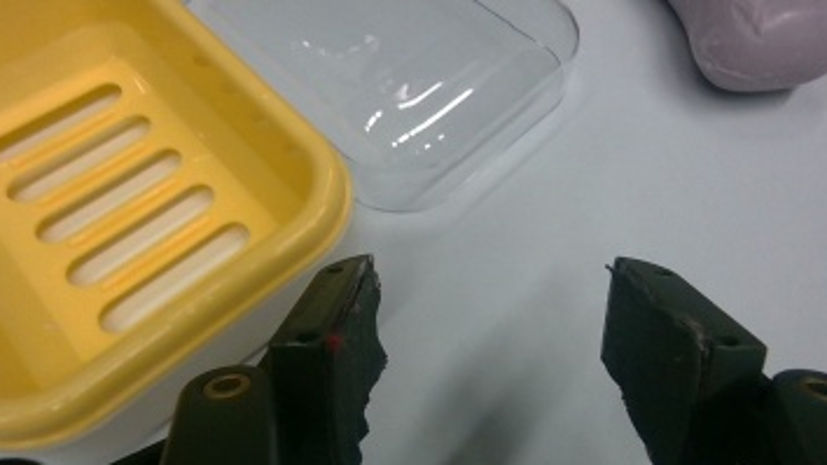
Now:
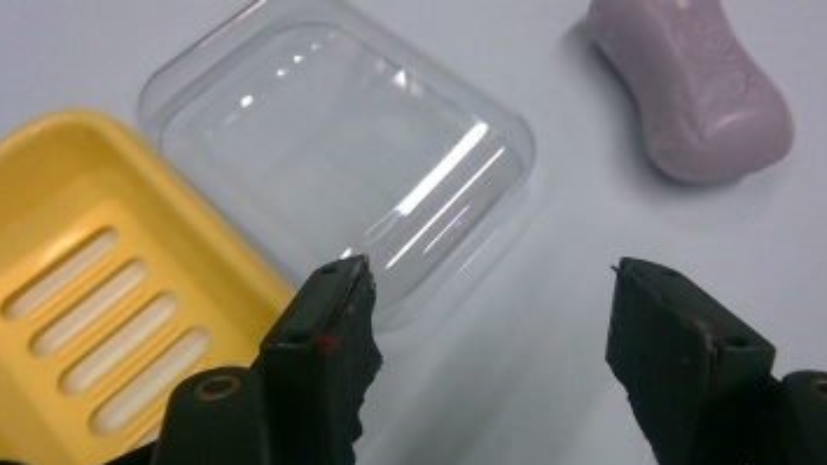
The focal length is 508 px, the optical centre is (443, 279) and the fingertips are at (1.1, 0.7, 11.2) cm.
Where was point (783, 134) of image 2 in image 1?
out of view
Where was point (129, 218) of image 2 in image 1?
[139, 80]
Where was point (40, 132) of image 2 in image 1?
out of view
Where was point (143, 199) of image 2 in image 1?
[158, 59]
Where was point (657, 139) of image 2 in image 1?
[706, 37]
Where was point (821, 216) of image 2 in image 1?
out of view
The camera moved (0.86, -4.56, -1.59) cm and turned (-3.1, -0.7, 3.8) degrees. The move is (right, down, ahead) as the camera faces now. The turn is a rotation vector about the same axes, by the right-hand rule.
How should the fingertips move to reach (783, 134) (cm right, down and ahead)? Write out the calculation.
Match in image 1: out of view, so can't triangulate
Depth by eye ≈ 17.2 cm
Right of the camera ≈ 11.7 cm
Down from the camera ≈ -5.0 cm
From the fingertips = (right, down, depth) − fingertips = (11.7, -5.0, 17.2) − (1.1, 0.7, 11.2) = (10.6, -5.7, 6.0) cm
Between the fingers? no
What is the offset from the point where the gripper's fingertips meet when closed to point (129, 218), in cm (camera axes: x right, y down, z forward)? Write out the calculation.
Match in image 1: (139, 80)
Lens distortion: small
Corrected for the turn = (139, 80) rotated by (3.1, 0.7, -3.8) degrees = (127, 70)
Shift in y = 70 − 218 = -148 px
Pixels from centre = 70 − 279 = -209 px
Depth = (focal length × move down − pixels from centre × move ahead) ÷ shift = (508 × (-4.56) − (-209) × (-1.59)) ÷ (-148) = (-2316.48 − 332.31) ÷ (-148) = -2648.79 ÷ (-148) = 17.9 cm
Right of the camera = (x − centre x) × depth ÷ focal length = (129 − 443) × 17.9 ÷ 508 = -11.1 cm
Down from the camera = (y − centre y) × depth ÷ focal length = (218 − 279) × 17.9 ÷ 508 = -2.1 cm
From the fingertips = (right, down, depth) − fingertips = (-11.1, -2.1, 17.9) − (1.1, 0.7, 11.2) = (-12.2, -2.8, 6.7) cm
Between the fingers? no
